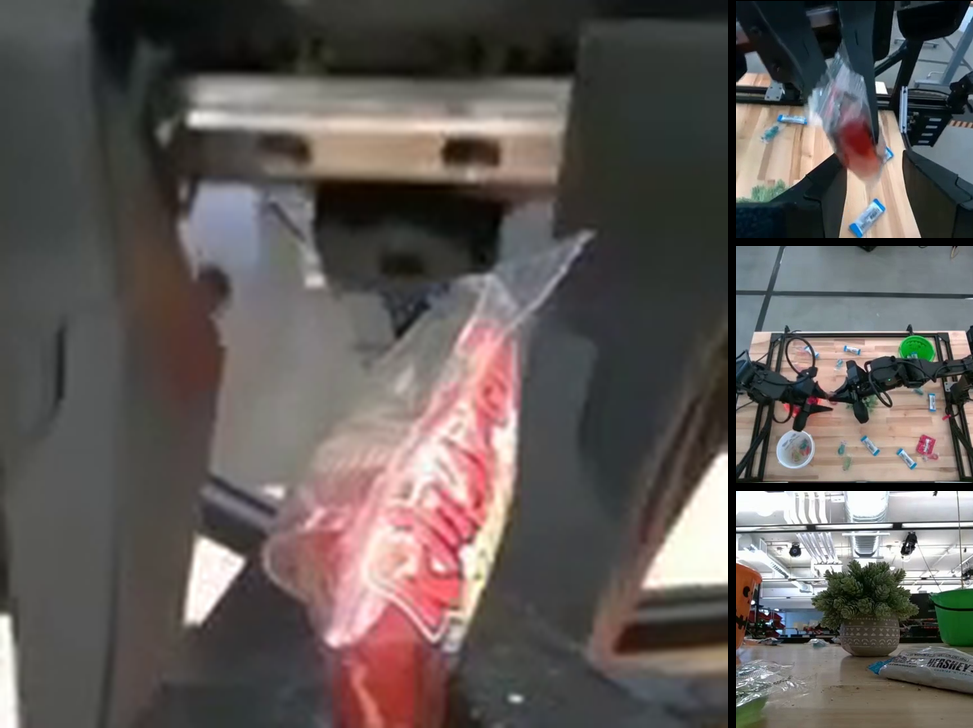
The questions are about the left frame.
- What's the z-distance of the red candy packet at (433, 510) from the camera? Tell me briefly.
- 0.099 m.
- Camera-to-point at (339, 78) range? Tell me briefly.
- It's 0.152 m away.
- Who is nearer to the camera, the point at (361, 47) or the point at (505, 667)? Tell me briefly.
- I'd say the point at (505, 667).
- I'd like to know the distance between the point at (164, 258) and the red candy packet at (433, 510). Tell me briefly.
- I get 0.062 m.
